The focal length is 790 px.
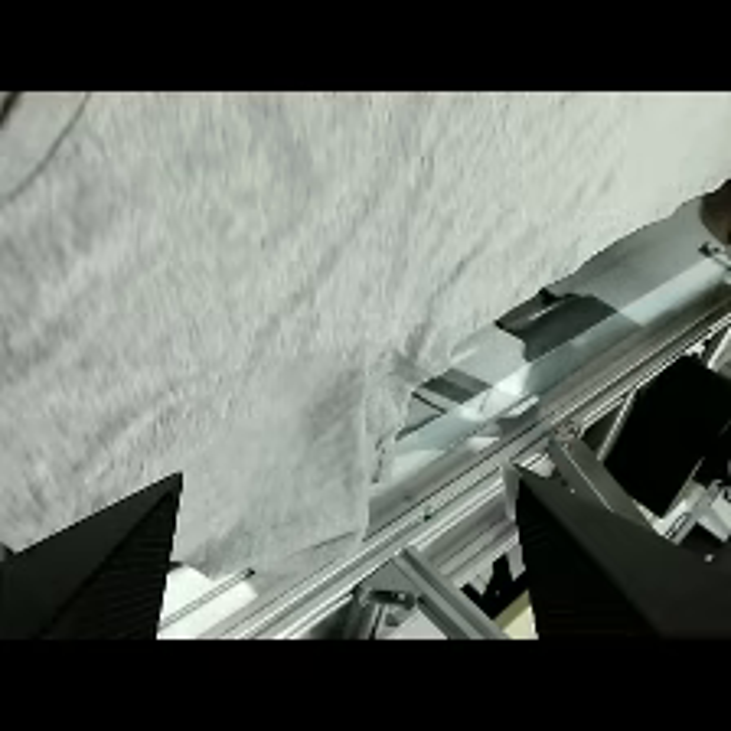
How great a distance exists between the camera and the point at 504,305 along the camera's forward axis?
0.419 m

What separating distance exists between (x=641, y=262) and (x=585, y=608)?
552mm

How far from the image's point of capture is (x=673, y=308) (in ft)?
2.202

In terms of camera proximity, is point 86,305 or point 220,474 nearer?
point 86,305

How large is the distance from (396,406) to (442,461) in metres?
0.114

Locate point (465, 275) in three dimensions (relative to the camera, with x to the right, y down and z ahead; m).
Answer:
(0.059, -0.048, 0.371)

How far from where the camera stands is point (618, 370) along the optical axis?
2.150 ft

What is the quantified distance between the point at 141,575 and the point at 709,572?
2.74 inches

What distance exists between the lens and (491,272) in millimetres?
387

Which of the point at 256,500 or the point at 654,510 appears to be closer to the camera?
the point at 256,500

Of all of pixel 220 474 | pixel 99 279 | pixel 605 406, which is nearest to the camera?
pixel 99 279

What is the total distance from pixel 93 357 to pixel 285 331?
0.082 metres

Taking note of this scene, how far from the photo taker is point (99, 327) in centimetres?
23.3

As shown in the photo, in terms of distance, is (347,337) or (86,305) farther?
(347,337)

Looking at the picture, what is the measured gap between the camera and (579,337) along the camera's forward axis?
54.6 cm

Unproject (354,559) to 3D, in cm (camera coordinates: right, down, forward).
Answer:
(0.8, 11.1, 48.0)

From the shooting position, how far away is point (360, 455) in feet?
1.296

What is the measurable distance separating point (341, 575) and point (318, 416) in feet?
0.523

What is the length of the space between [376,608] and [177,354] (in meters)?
0.274

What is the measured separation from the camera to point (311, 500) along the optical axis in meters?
0.391

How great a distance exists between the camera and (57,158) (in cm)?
19.2

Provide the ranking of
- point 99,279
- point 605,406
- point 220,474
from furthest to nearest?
1. point 605,406
2. point 220,474
3. point 99,279

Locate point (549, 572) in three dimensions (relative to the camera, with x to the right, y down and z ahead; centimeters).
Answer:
(2.8, 2.6, 10.4)
